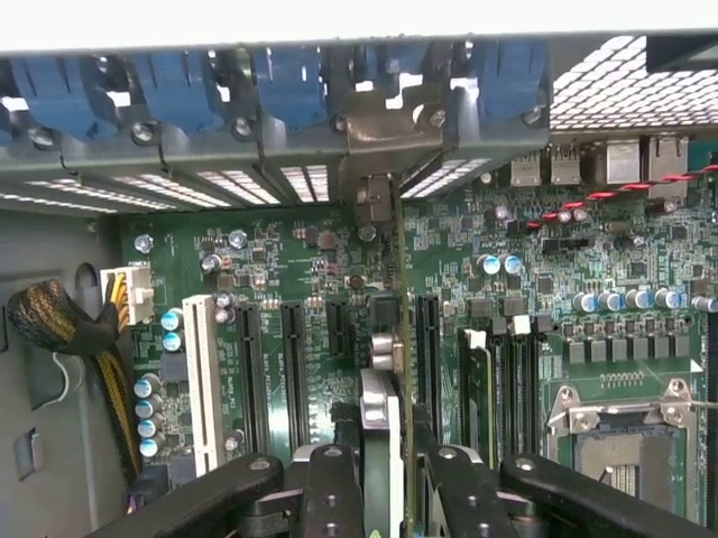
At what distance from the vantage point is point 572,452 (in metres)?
0.214

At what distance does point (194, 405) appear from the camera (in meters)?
0.192

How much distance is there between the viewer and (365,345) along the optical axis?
206mm

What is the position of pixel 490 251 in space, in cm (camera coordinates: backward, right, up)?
(-20.7, 6.2, 1.1)

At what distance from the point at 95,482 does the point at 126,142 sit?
0.156 m

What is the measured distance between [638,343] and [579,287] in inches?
1.51

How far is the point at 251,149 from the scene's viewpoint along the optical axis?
9.4 cm

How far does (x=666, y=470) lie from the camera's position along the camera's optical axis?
217mm

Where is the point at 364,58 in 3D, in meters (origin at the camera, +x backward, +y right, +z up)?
(-0.088, 0.001, 0.043)

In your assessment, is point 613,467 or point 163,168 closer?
point 163,168

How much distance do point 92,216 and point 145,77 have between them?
5.20 inches

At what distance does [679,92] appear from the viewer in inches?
5.13

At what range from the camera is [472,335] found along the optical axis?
190 millimetres

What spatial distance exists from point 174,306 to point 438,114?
0.154 metres

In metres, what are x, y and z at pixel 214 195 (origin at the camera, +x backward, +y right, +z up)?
(-0.150, -0.049, 0.027)

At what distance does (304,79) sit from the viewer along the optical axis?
80 millimetres

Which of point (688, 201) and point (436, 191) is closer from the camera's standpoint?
point (436, 191)

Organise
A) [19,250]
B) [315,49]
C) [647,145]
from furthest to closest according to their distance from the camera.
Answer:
1. [647,145]
2. [19,250]
3. [315,49]

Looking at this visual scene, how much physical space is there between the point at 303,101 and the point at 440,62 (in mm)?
30

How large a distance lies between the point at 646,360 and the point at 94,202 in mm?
249

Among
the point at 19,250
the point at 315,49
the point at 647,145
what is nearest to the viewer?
the point at 315,49

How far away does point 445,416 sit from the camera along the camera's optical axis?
21.0cm

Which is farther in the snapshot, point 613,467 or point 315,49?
point 613,467
